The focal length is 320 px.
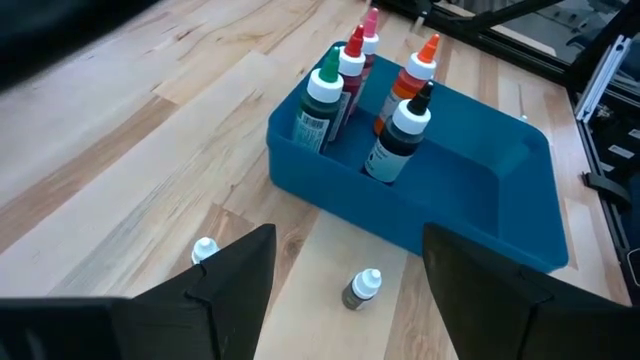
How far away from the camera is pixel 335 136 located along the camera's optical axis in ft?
1.189

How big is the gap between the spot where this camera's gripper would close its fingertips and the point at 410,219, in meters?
0.167

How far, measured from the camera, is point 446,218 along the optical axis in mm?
249

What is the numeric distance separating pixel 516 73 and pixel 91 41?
0.689 m

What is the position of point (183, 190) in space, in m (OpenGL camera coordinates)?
(-0.120, -0.006, -0.278)

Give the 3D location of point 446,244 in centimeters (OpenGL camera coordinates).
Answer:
(3.4, -1.7, -8.8)

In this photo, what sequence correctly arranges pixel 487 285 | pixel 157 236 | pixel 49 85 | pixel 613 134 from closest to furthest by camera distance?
1. pixel 487 285
2. pixel 157 236
3. pixel 49 85
4. pixel 613 134

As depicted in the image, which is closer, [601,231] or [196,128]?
[196,128]

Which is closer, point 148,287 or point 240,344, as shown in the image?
point 240,344

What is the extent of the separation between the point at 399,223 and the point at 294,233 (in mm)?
90

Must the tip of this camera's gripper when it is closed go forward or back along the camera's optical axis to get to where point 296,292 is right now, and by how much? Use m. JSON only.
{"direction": "forward", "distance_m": 0.138}

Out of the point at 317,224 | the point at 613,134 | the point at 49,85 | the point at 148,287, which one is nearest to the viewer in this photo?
the point at 148,287

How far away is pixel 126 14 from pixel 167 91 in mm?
164

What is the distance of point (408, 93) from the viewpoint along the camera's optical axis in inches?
13.16

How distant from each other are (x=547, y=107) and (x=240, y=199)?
1.835 feet

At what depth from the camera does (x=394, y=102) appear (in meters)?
0.348

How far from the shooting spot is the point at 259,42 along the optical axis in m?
0.456

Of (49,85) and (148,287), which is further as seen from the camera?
(49,85)

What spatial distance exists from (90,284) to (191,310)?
0.700ft

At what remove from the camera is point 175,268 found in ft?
0.774

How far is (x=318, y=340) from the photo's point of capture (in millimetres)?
231

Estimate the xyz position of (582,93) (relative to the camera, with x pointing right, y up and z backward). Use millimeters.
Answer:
(502, 173, -618)

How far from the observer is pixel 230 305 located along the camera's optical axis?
0.068m

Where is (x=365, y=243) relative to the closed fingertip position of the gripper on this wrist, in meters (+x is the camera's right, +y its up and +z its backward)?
(0.029, -0.035, -0.182)

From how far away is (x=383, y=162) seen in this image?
0.951 feet

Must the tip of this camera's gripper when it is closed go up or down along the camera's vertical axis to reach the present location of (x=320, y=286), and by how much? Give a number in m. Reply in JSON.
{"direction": "down", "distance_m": 0.063}

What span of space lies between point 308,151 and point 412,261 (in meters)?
0.138
